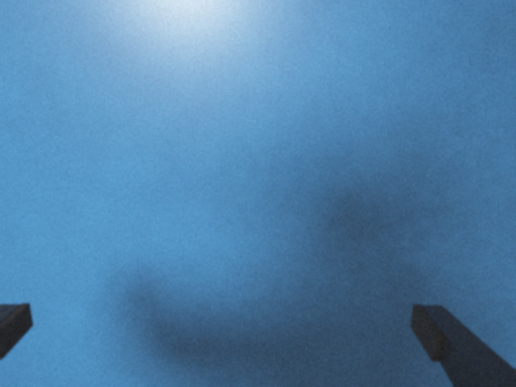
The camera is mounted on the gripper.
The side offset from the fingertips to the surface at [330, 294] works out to 2 inches right.
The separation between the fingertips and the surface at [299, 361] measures 4 inches.
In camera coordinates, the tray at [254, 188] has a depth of 7 inches.
